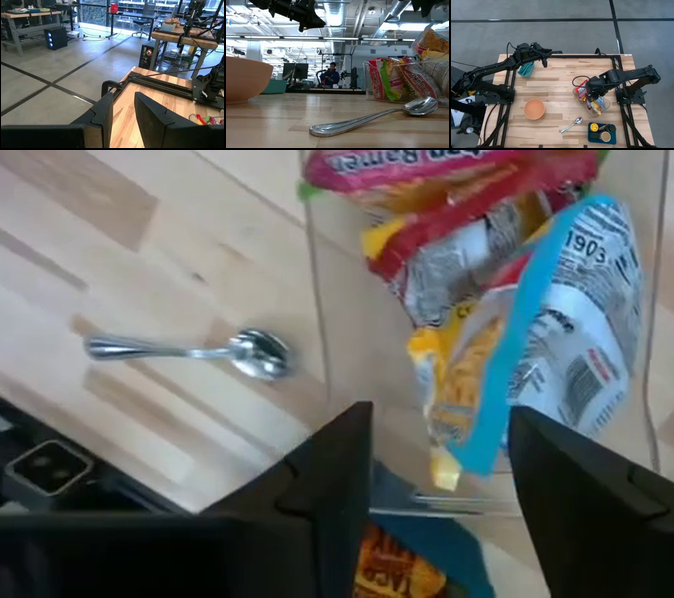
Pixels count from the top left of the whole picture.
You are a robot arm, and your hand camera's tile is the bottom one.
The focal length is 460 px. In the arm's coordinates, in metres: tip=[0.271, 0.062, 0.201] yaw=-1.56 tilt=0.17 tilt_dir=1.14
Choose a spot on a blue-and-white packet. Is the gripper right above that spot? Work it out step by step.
Blue-and-white packet: at (579, 321)
Going straight down, the gripper lands at: (454, 351)
Gap right in the image ≈ 0.042 m
Gap up in the image ≈ 0.013 m
Image right, in the arm's axes = (cos(yaw), sin(yaw)) = (cos(-1.56), sin(-1.56)) = (0.011, -1.000)
Image up, in the arm's axes = (-sin(yaw), cos(yaw)) = (1.000, 0.011)
Move = gap right · image right + gap up · image up = 0.042 · (0.011, -1.000) + 0.013 · (1.000, 0.011) = (0.013, -0.042) m
New position = tip + move = (0.271, 0.062) + (0.013, -0.042) = (0.284, 0.020) m
Distance to move = √(0.013² + (-0.042)²) = 0.044 m
Lined up (within 0.02 m)? 0.044 ≥ 0.02, so no
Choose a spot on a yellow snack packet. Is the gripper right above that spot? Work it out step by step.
Yellow snack packet: at (452, 394)
Going straight down, the gripper lands at: (454, 351)
Gap right in the image ≈ 0.000 m
Gap up in the image ≈ -0.013 m
Image right, in the arm's axes = (cos(yaw), sin(yaw)) = (cos(-1.56), sin(-1.56)) = (0.011, -1.000)
Image up, in the arm's axes = (-sin(yaw), cos(yaw)) = (1.000, 0.011)
Move = gap right · image right + gap up · image up = 0.000 · (0.011, -1.000) + (-0.013) · (1.000, 0.011) = (-0.013, 0.000) m
New position = tip + move = (0.271, 0.062) + (-0.013, 0.000) = (0.258, 0.062) m
Distance to move = √((-0.013)² + 0.000²) = 0.013 m
Lined up (within 0.02 m)? 0.013 < 0.02, so yes
